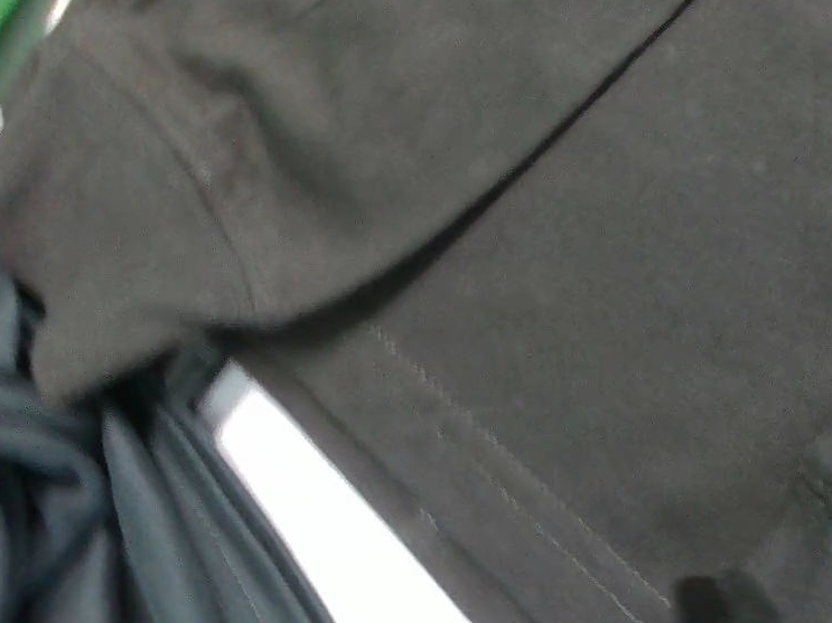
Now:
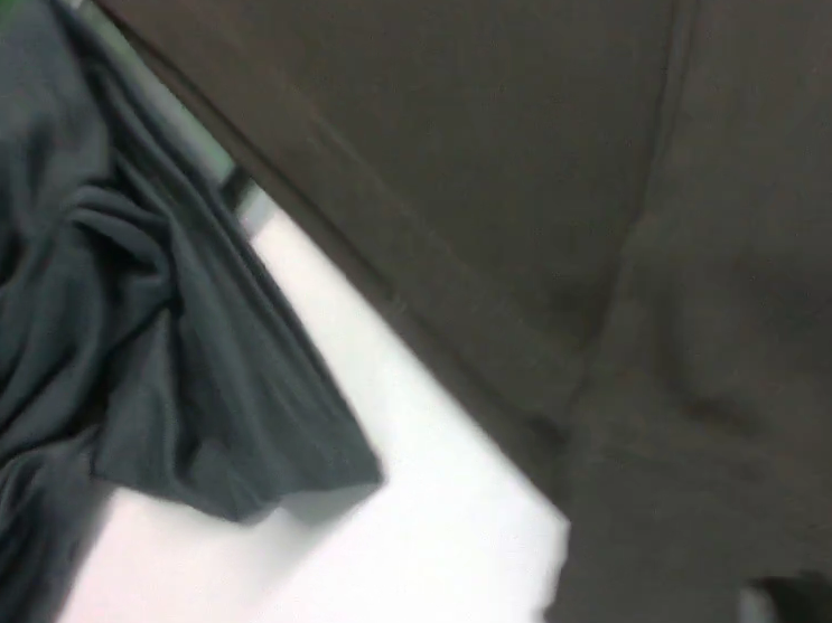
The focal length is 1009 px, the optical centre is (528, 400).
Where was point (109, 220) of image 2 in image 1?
[12, 435]
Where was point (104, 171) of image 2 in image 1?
[7, 359]
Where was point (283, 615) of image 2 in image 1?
out of view
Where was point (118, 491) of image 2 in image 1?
out of view
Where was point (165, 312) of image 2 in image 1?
[100, 535]
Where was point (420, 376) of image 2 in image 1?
out of view
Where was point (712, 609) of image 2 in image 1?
out of view
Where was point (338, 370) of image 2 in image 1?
[341, 617]
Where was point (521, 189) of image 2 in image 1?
[595, 356]
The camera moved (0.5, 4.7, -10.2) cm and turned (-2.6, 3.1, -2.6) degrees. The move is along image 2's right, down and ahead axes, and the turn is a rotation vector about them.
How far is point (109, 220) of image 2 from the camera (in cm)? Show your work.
Same point in image 1: (12, 435)
Lens distortion: small
Without the rotation = (12, 435) rotated by (2.6, -3.1, 2.6) degrees = (-59, 364)
Shift in x = -59 - 109 = -168 px
Pixels from centre = -59 - 528 = -587 px
Depth = (focal length * move right - pixels from centre * move ahead) / shift = (1009 * 0.5 - (-587) * (-10.2)) / (-168) = (504.5 - 5987.4) / (-168) = -5482.9 / (-168) = 32.6 cm
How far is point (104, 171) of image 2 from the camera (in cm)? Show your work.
Same point in image 1: (7, 359)
Lens distortion: small
Without the rotation = (7, 359) rotated by (2.6, -3.1, 2.6) degrees = (-63, 285)
Shift in x = -63 - 104 = -167 px
Pixels from centre = -63 - 528 = -591 px
Depth = (focal length * move right - pixels from centre * move ahead) / shift = (1009 * 0.5 - (-591) * (-10.2)) / (-167) = (504.5 - 6028.2) / (-167) = -5523.7 / (-167) = 33.1 cm
